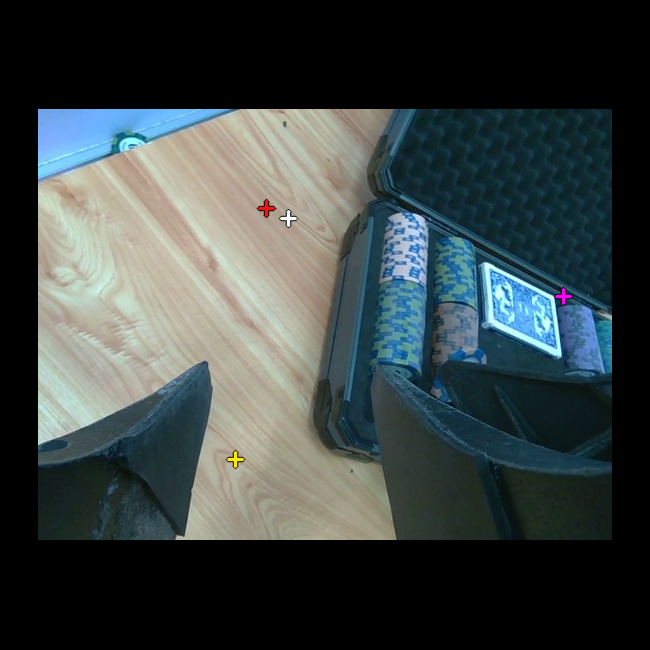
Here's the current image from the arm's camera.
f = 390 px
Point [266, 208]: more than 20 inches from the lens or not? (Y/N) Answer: N
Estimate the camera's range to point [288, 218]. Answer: The camera is 13.6 inches from point [288, 218].
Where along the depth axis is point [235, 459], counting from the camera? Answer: It's roughly 9.9 inches from the lens.
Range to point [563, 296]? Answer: Depth: 16.2 inches.
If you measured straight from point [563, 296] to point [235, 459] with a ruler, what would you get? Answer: Around 14.2 inches, point to point.
